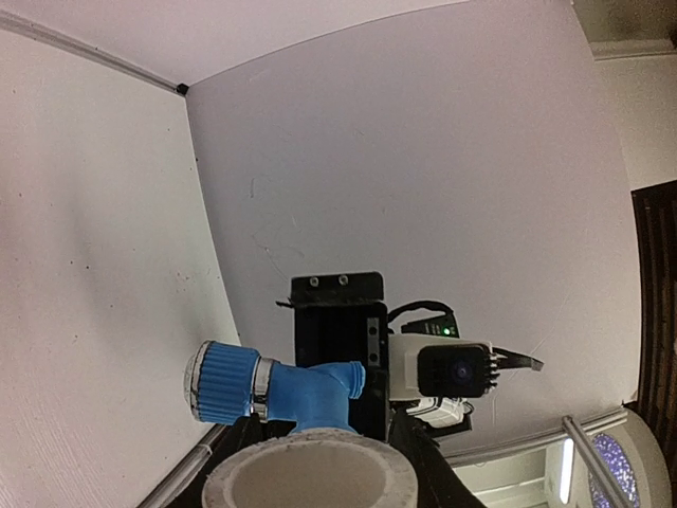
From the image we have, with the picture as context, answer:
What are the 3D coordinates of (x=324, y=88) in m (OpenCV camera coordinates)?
(-0.012, -0.350, 0.741)

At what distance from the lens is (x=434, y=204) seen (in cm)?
71.9

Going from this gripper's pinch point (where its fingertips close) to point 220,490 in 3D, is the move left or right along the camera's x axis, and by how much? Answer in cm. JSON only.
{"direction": "left", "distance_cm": 2.2}

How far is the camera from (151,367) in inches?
20.10

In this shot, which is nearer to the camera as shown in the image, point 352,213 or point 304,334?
point 304,334

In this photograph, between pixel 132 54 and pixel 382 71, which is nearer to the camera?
pixel 132 54

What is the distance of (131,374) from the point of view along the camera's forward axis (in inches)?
18.21

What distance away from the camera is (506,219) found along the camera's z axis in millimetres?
688

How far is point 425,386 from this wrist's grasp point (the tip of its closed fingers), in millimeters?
166

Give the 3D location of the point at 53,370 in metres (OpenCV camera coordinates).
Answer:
(-0.338, 0.151, 0.333)

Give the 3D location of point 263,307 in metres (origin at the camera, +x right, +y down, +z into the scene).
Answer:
(-0.152, 0.139, 0.818)

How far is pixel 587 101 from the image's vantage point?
0.615m

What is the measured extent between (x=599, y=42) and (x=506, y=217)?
3.548ft

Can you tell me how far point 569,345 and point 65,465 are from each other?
0.950 meters

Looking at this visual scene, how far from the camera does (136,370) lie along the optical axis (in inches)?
18.76

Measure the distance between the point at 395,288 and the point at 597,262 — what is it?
0.470 m

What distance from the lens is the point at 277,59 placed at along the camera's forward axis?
2.476 ft

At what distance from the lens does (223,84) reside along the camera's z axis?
2.575 feet

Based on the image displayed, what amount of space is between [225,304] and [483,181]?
62.0cm

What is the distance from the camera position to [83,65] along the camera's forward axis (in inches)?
17.79

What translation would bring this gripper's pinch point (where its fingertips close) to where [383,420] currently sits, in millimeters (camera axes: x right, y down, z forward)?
(36, 65, 130)

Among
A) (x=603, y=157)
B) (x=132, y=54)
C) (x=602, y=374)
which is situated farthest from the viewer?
(x=602, y=374)

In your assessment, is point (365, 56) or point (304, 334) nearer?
point (304, 334)

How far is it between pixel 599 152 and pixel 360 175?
1.797 feet

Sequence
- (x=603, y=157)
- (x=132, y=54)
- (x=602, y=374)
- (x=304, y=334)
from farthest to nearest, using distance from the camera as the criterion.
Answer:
(x=602, y=374) → (x=603, y=157) → (x=132, y=54) → (x=304, y=334)

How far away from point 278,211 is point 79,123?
0.455 m

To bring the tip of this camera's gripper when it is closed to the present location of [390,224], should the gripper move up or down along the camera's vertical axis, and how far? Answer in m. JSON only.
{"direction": "up", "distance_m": 0.099}
